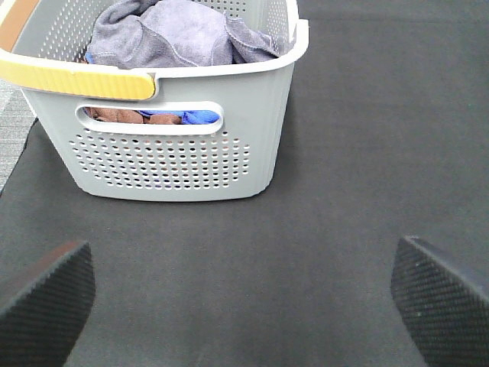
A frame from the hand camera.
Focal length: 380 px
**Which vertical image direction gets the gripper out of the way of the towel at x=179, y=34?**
Down

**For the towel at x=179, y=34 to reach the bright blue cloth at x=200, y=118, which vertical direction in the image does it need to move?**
Down

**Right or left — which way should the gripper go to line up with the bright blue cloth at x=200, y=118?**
Left

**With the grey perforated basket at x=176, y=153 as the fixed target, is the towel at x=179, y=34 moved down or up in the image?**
Down

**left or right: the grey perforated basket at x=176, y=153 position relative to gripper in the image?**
Left

